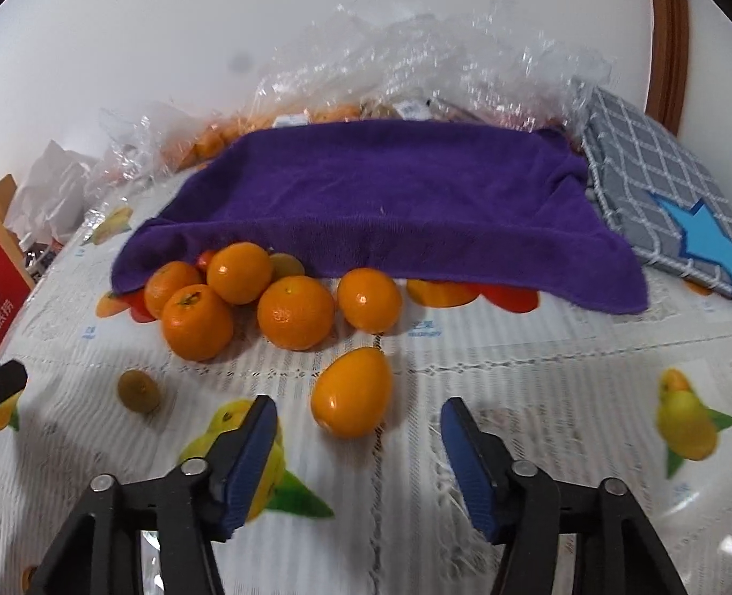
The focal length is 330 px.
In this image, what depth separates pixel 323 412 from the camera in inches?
4.93

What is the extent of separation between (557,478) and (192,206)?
314 mm

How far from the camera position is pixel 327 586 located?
3.48 inches

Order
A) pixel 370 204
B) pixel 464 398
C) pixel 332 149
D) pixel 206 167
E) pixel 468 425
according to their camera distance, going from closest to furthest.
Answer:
pixel 468 425
pixel 464 398
pixel 370 204
pixel 206 167
pixel 332 149

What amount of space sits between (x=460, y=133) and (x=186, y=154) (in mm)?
338

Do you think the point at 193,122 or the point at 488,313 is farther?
the point at 193,122

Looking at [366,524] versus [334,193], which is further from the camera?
[334,193]

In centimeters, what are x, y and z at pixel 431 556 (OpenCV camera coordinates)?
(2.6, 9.7, 9.5)

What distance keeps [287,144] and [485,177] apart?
0.213 metres

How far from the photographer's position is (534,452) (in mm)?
119

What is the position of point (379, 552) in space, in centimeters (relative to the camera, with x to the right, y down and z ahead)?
(0.6, 9.6, 9.8)

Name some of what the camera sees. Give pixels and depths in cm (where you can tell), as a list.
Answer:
- small brown fruit (139, 392): 13.7 cm
- blue star (673, 210)
- purple towel (383, 204): 25.1 cm
- oval orange fruit (351, 392): 12.5 cm

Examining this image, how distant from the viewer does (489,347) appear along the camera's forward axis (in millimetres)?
161

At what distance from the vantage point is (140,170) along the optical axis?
1.093ft

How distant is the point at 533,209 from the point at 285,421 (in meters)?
0.235

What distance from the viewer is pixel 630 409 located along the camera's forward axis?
0.123 meters

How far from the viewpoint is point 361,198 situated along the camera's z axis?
260 millimetres

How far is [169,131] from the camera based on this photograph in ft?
1.115
